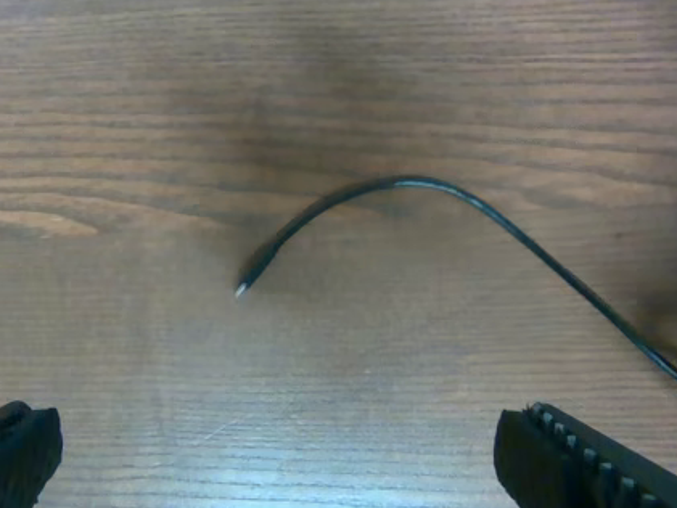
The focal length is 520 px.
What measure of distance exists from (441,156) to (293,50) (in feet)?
0.357

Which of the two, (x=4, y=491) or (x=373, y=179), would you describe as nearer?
(x=4, y=491)

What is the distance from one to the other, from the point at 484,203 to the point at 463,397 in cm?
10.6

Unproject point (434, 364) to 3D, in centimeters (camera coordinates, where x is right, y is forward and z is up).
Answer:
(5.0, 28.4, -5.8)

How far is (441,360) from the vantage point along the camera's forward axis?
284 mm

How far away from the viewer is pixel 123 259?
0.284 meters

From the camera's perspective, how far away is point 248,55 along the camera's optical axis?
311mm

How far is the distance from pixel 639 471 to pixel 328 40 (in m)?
0.292

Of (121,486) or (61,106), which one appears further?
(61,106)

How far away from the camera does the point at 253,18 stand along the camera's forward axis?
0.315m

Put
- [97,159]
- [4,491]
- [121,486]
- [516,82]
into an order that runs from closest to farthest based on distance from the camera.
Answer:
[4,491], [121,486], [97,159], [516,82]

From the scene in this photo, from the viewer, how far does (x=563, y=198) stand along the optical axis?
0.304 meters

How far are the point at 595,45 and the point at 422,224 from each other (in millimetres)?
151

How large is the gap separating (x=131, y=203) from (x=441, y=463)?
22.0 cm

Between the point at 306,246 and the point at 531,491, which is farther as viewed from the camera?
the point at 306,246

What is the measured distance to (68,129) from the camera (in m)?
0.296

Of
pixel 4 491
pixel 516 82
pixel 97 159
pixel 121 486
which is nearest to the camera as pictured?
pixel 4 491

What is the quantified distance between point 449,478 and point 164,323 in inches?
6.67

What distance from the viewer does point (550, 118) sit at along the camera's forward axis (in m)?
0.313

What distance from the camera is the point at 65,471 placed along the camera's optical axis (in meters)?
0.262

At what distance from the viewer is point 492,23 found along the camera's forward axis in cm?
32.2

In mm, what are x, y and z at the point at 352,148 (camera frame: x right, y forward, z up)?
(7, 303, 61)

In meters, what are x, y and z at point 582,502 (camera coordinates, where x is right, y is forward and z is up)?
(0.033, 0.075, -0.034)
